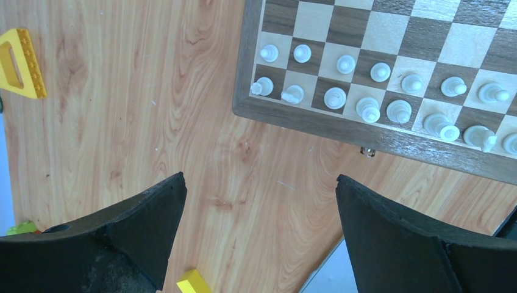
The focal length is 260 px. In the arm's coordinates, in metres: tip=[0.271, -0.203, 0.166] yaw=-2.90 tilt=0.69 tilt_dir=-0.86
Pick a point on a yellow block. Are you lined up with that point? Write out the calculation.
Yellow block: at (15, 39)
Spot straight below the gripper: (305, 133)
Gap right in the picture: about -0.411 m
Gap up in the picture: about 0.095 m
Picture right, in the arm's axes = (cos(yaw), sin(yaw)) = (cos(-2.90), sin(-2.90)) = (-0.971, -0.239)
Picture up, in the arm's axes = (-sin(yaw), cos(yaw)) = (0.239, -0.971)
Move = gap right * picture right + gap up * picture up = -0.411 * (-0.971, -0.239) + 0.095 * (0.239, -0.971) = (0.422, 0.006) m
Target = tip + move = (0.271, -0.203) + (0.422, 0.006) = (0.693, -0.197) m
Length of the move = sqrt(0.422^2 + 0.006^2) = 0.422 m
Lined up (within 0.02 m)? 0.422 >= 0.02, so no
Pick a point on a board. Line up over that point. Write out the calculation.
Board: at (438, 39)
Spot straight below the gripper: (305, 133)
Gap right in the picture: about 0.102 m
Gap up in the picture: about 0.086 m
Picture right, in the arm's axes = (cos(yaw), sin(yaw)) = (cos(-2.90), sin(-2.90)) = (-0.971, -0.239)
Picture up, in the arm's axes = (-sin(yaw), cos(yaw)) = (0.239, -0.971)
Move = gap right * picture right + gap up * picture up = 0.102 * (-0.971, -0.239) + 0.086 * (0.239, -0.971) = (-0.078, -0.108) m
Target = tip + move = (0.271, -0.203) + (-0.078, -0.108) = (0.193, -0.311) m
Length of the move = sqrt((-0.078)^2 + (-0.108)^2) = 0.133 m
Lined up before the move (within 0.02 m)? 0.133 >= 0.02, so no
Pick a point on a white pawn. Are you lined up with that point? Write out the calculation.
White pawn: at (453, 88)
Spot straight below the gripper: (305, 133)
Gap right in the picture: about 0.114 m
Gap up in the picture: about 0.050 m
Picture right, in the arm's axes = (cos(yaw), sin(yaw)) = (cos(-2.90), sin(-2.90)) = (-0.971, -0.239)
Picture up, in the arm's axes = (-sin(yaw), cos(yaw)) = (0.239, -0.971)
Move = gap right * picture right + gap up * picture up = 0.114 * (-0.971, -0.239) + 0.050 * (0.239, -0.971) = (-0.099, -0.076) m
Target = tip + move = (0.271, -0.203) + (-0.099, -0.076) = (0.172, -0.279) m
Length of the move = sqrt((-0.099)^2 + (-0.076)^2) = 0.125 m
Lined up (within 0.02 m)? 0.125 >= 0.02, so no
